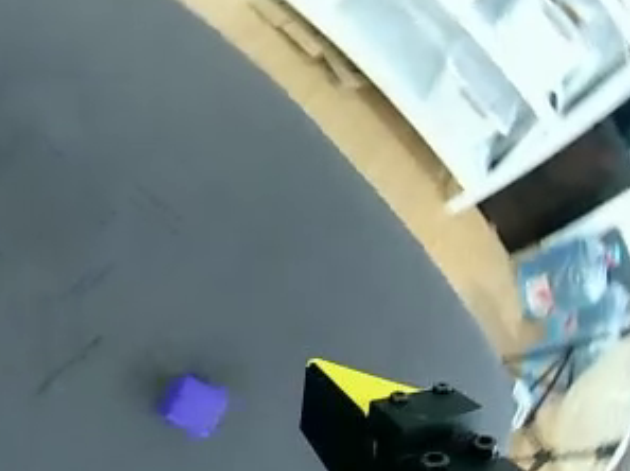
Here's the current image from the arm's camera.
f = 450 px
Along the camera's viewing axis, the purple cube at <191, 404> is 24.7 centimetres out.
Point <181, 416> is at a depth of 24.2 centimetres.
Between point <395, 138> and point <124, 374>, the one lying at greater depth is point <395, 138>.
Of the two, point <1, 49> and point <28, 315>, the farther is point <1, 49>.
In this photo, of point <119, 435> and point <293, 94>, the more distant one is point <293, 94>.
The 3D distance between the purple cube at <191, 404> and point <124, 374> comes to 5.2 centimetres.
